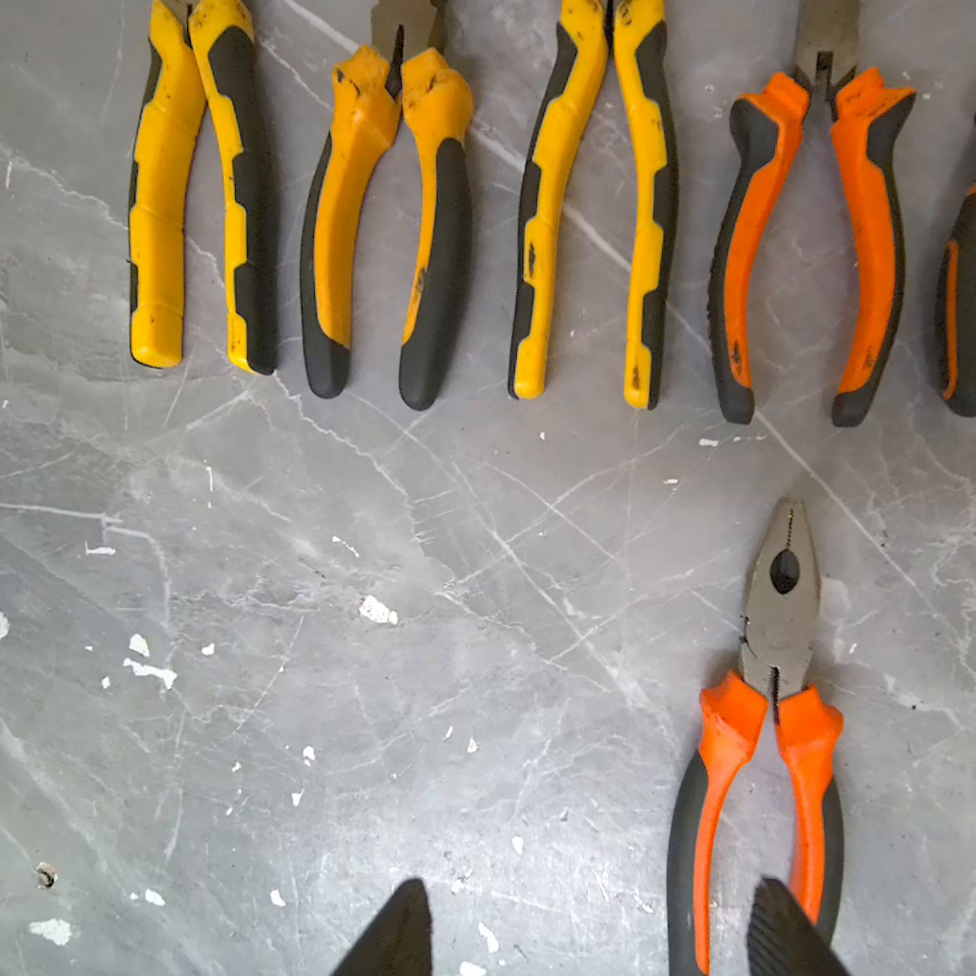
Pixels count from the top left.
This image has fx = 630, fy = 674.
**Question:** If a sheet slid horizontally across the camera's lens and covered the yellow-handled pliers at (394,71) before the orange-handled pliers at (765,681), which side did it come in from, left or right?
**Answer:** left

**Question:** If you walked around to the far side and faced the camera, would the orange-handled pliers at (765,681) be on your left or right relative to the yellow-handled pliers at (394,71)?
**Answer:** left

